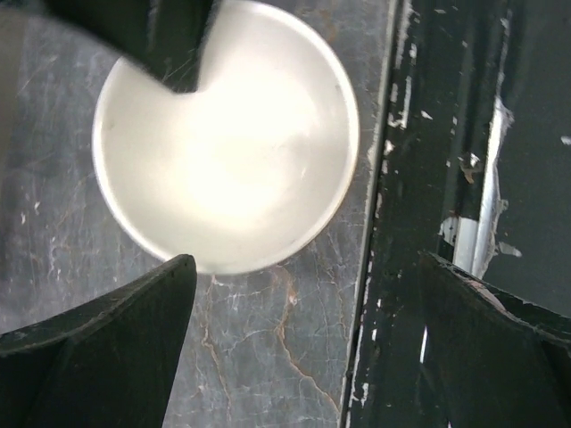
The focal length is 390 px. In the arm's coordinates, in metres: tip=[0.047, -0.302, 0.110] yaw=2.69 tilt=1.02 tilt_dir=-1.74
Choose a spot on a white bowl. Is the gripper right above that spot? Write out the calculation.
White bowl: at (227, 160)
Spot straight below the gripper: (372, 256)
Error right in the image ≈ -0.061 m
Error up in the image ≈ 0.053 m
Image right, in the arm's axes = (cos(yaw), sin(yaw)) = (cos(2.69), sin(2.69)) = (-0.900, 0.436)
Image up, in the arm's axes = (-sin(yaw), cos(yaw)) = (-0.436, -0.900)
Move = error right · image right + error up · image up = -0.061 · (-0.900, 0.436) + 0.053 · (-0.436, -0.900) = (0.032, -0.074) m
Goal = tip + move = (0.047, -0.302) + (0.032, -0.074) = (0.079, -0.376) m
Length of the move = √(0.032² + (-0.074)²) = 0.081 m
Lined up (within 0.02 m)? 0.081 ≥ 0.02, so no
